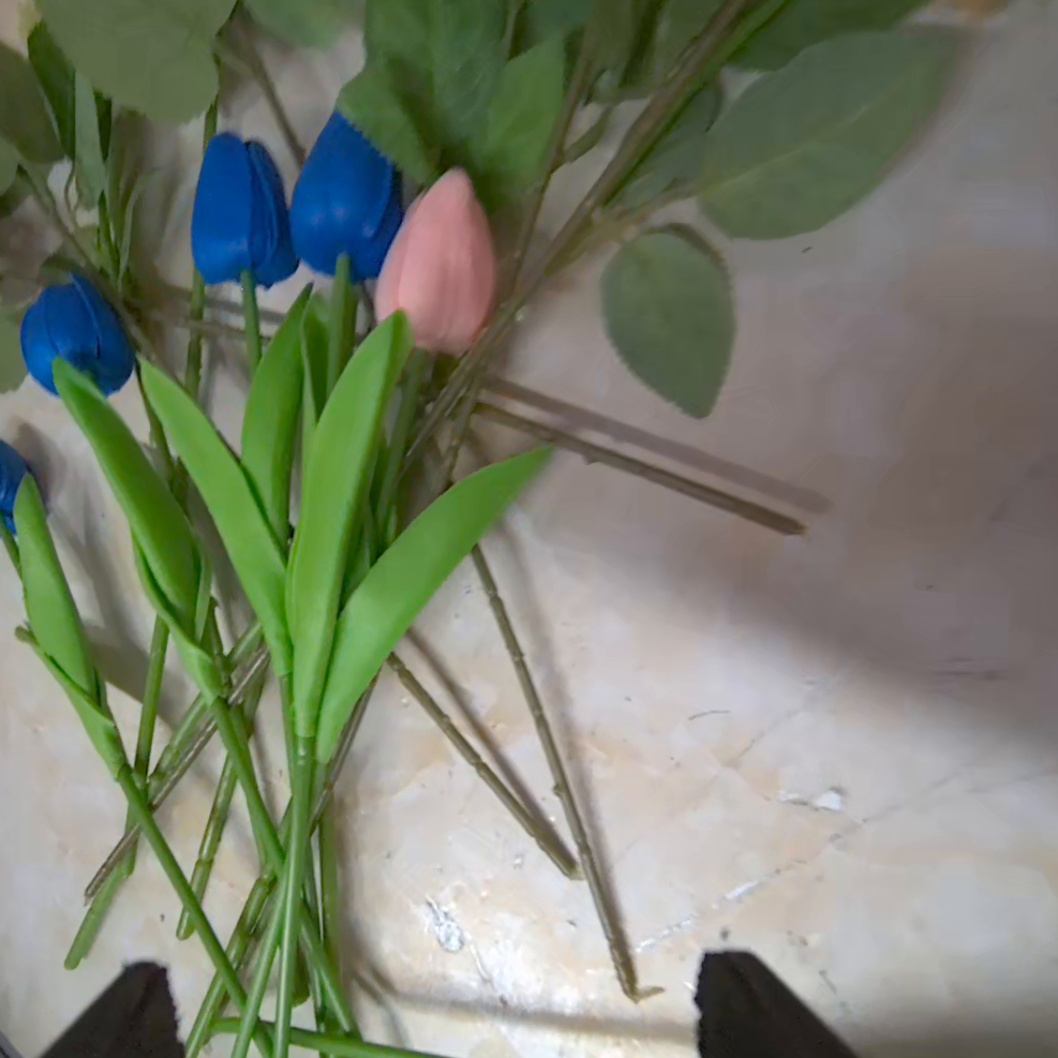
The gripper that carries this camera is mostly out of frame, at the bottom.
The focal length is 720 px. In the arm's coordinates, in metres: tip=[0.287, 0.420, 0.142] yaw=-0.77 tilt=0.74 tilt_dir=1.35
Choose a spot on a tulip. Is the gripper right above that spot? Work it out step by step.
Tulip: pixel (435, 282)
Going straight down, the gripper lands at: (625, 857)
Gap right in the image ≈ -0.037 m
Gap up in the image ≈ 0.147 m
Image right, in the arm's axes = (cos(yaw), sin(yaw)) = (cos(-0.77), sin(-0.77)) = (0.718, -0.696)
Image up, in the arm's axes = (-sin(yaw), cos(yaw)) = (0.696, 0.718)
Move = gap right · image right + gap up · image up = -0.037 · (0.718, -0.696) + 0.147 · (0.696, 0.718) = (0.076, 0.131) m
Target = tip + move = (0.287, 0.420) + (0.076, 0.131) = (0.363, 0.551) m
Length of the move = √(0.076² + 0.131²) = 0.151 m
Lined up (within 0.02 m)? 0.151 ≥ 0.02, so no
